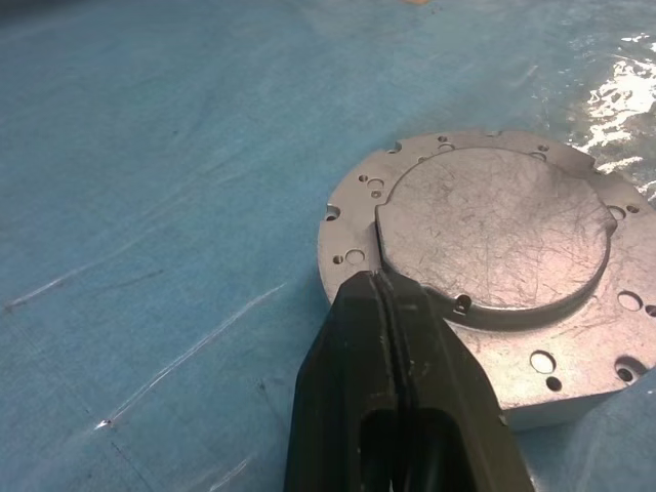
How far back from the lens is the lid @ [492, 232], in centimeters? About 11.1 centimeters
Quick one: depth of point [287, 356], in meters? About 0.146 meters
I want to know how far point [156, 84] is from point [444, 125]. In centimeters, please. About 18.9 centimeters
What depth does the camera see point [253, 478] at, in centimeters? About 12.2 centimeters
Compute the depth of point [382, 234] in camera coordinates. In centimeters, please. About 11.4 centimeters
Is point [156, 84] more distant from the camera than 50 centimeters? No
